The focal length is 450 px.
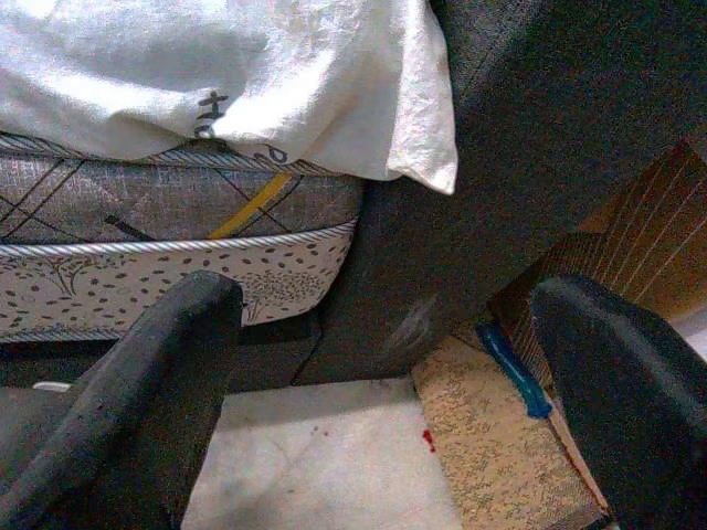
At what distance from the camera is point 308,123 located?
0.267 m

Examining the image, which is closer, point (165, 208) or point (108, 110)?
point (108, 110)

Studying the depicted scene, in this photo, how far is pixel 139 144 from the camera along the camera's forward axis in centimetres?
27.0

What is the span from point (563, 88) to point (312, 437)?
58.3cm

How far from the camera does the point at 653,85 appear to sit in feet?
0.907

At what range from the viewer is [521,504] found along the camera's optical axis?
640 millimetres

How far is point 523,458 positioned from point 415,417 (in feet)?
0.560

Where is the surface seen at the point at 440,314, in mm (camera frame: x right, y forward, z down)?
(107, 557, 66)

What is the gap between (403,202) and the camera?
34.5 cm

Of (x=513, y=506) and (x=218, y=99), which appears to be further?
(x=513, y=506)

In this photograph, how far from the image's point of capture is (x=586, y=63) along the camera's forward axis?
0.825ft

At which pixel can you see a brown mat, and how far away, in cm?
(496,442), 68.5 cm

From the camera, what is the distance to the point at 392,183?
1.109ft

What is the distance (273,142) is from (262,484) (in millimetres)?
522

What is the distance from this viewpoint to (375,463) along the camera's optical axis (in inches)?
27.03

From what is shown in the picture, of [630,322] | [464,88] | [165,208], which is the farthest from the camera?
[165,208]

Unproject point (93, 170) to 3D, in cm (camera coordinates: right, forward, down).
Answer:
(-16.5, 28.3, -5.7)

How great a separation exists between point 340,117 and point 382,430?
0.574m
